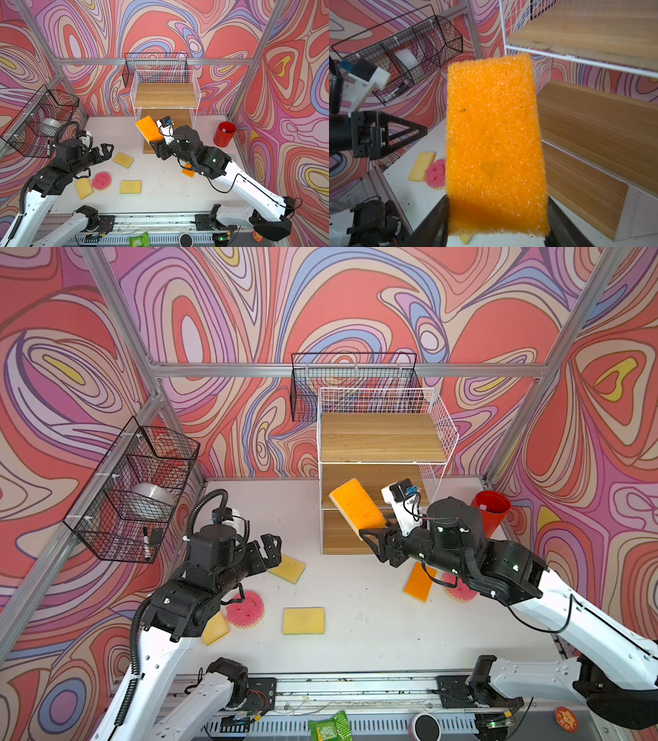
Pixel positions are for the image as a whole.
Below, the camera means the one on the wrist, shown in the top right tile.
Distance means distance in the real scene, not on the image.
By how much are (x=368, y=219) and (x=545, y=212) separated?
0.493 metres

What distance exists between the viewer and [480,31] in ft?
2.436

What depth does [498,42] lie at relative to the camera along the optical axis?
0.718 meters

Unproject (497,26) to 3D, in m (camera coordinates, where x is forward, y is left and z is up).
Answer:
(0.667, -0.016, 0.437)

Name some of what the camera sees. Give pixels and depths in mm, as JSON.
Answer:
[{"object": "orange-topped sponge", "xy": [494, 128], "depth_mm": 97}]

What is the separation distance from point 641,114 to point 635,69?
0.228 m

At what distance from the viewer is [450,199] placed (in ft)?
0.292

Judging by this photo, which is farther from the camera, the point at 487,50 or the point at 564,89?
the point at 487,50

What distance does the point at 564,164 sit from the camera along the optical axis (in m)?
0.476

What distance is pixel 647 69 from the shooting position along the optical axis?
0.122 metres

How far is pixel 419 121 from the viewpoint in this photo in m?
0.716

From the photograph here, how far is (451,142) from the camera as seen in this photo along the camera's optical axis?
9.8 centimetres

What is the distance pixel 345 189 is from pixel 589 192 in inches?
36.45

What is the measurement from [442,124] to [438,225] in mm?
697

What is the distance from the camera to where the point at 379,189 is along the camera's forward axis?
0.558 meters

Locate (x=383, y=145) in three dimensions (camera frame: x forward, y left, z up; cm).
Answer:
(21.7, 17.2, -3.2)

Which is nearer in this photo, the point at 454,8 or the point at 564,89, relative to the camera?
the point at 564,89

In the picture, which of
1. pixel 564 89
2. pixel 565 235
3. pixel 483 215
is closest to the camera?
pixel 565 235
